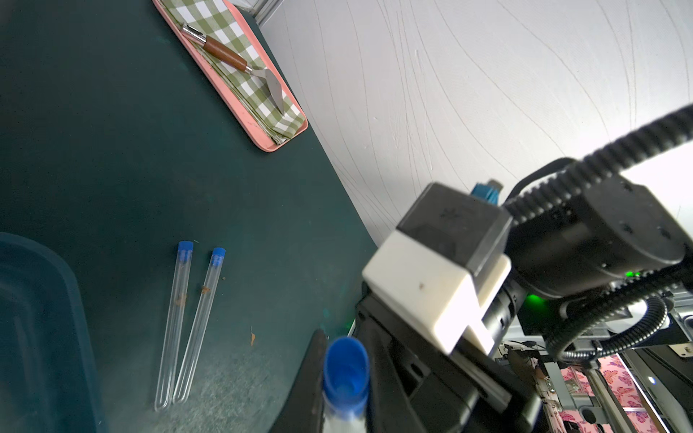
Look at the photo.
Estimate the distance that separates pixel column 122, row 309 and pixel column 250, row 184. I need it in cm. Approximately 23.2 centimetres.
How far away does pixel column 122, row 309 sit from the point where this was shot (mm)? I'd estimate 237 millimetres.
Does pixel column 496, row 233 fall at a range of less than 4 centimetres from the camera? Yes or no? no
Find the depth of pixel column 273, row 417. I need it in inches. Approximately 12.3 inches.
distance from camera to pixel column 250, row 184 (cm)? Maybe 42.0 centimetres.
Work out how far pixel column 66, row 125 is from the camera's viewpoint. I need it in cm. Depth: 25.3 centimetres.
